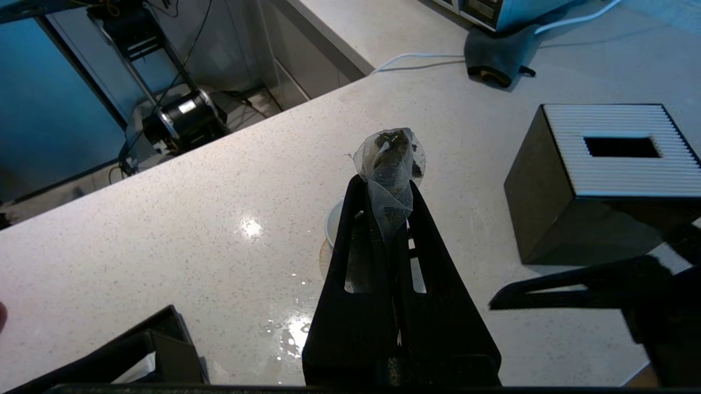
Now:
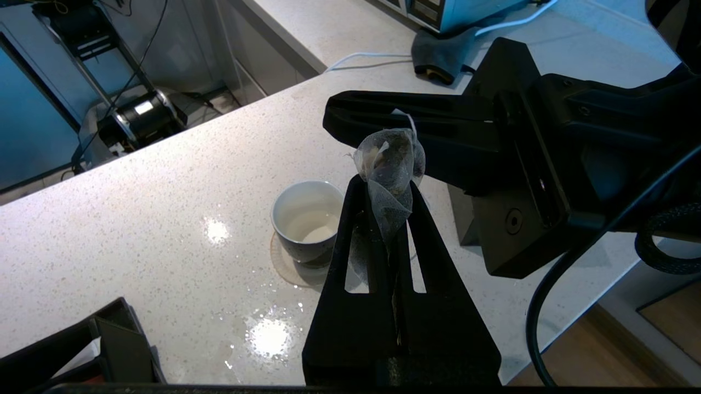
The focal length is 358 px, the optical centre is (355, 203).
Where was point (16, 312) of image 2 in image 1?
[73, 314]
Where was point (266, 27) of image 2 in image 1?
[311, 27]
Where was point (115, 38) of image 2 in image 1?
[161, 39]
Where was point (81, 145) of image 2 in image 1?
[127, 143]
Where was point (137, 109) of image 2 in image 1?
[180, 108]
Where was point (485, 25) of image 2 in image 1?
[545, 23]
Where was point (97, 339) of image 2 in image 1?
[152, 354]
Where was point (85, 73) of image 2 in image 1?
[133, 72]
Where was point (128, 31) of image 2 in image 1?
[174, 31]
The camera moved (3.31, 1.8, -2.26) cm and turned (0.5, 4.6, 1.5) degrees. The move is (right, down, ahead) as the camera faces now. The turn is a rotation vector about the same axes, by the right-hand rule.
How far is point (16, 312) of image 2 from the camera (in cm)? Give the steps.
In image 1: (73, 314)
Lens distortion: too large to triangulate
Estimated depth ≈ 43.2 cm
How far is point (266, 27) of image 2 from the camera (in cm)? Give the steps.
In image 1: (311, 27)
Lens distortion: small
Without the rotation = (311, 27) rotated by (-0.5, -4.6, -1.5) degrees = (277, 30)
Shift in x = 277 − 266 = 11 px
Pixels from centre = 277 − 355 = -78 px
Depth = (focal length × move right − pixels from centre × move ahead) ÷ shift = (358 × 3.31 − (-78) × (-2.26)) ÷ 11 = (1184.98 − 176.28) ÷ 11 = 1008.7 ÷ 11 = 91.7 cm
